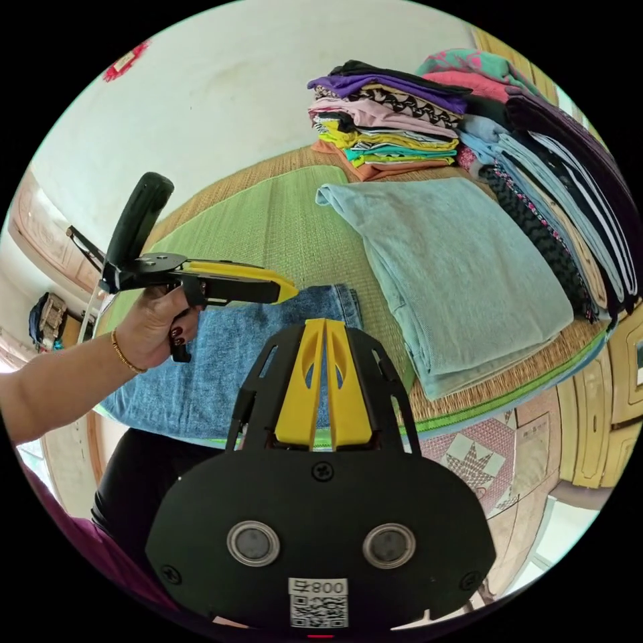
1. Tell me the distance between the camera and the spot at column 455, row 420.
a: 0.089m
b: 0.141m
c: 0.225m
c
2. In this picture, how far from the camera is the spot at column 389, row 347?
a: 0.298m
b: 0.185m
a
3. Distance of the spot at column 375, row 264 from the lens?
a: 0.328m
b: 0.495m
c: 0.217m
a
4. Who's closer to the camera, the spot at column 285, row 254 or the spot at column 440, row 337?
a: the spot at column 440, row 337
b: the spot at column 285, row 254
a
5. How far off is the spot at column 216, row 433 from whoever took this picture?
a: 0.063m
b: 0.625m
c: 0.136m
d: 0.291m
d
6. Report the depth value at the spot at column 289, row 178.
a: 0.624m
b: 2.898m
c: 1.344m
a
